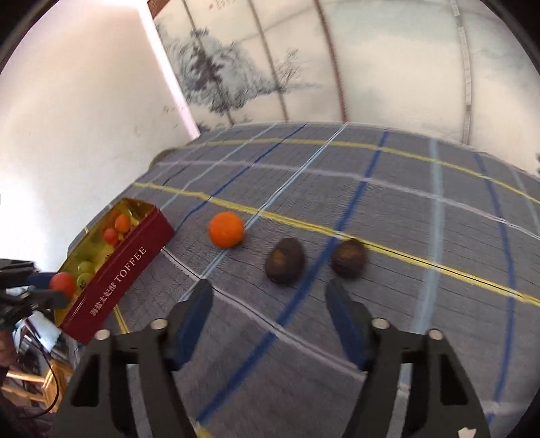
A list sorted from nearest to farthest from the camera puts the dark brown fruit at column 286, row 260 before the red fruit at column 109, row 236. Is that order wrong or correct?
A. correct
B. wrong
A
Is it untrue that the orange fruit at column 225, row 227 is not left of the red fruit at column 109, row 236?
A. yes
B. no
B
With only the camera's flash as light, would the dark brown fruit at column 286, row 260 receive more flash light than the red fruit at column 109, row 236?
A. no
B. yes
B
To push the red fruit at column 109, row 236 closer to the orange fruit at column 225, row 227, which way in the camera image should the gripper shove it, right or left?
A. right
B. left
A
